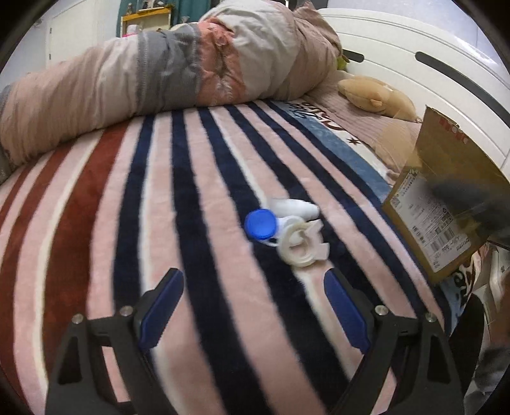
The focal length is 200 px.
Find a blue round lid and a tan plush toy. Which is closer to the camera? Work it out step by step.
Blue round lid: pixel (261, 225), depth ≈ 19.0 cm
Tan plush toy: pixel (372, 95), depth ≈ 36.8 cm
Compare the depths: 19.0 < 36.8
Closer to the camera: blue round lid
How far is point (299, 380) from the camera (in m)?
0.110
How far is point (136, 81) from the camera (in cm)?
29.3
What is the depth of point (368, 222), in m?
0.237
